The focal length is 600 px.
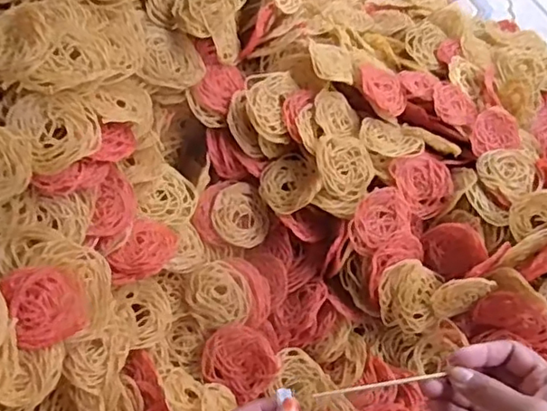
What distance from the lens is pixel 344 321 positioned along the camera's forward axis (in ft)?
1.755

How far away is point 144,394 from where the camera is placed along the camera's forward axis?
47.1 centimetres

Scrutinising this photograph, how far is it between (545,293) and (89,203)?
1.342 ft

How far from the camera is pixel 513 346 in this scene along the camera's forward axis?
0.395 meters

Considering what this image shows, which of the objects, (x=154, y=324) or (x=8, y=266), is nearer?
(x=8, y=266)

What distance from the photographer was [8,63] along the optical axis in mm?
418

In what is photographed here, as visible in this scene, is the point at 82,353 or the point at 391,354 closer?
the point at 82,353

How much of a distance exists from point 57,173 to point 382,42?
0.415 metres

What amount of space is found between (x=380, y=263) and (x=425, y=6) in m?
0.426

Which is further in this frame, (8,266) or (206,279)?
(206,279)

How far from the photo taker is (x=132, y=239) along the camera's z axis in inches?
18.67

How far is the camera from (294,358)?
20.18 inches

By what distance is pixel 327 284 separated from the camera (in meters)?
0.540

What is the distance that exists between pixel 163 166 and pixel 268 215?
107 mm

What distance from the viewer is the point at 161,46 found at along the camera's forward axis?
52.3cm

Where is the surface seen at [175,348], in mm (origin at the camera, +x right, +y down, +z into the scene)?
(-83, 123, 503)

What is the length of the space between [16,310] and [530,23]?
0.749m

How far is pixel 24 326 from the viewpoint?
393 millimetres

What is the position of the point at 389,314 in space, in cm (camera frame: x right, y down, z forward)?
(10.4, 9.9, 52.4)

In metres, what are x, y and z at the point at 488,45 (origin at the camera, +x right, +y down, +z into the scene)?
(0.256, -0.187, 0.711)

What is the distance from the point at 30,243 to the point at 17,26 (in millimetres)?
157
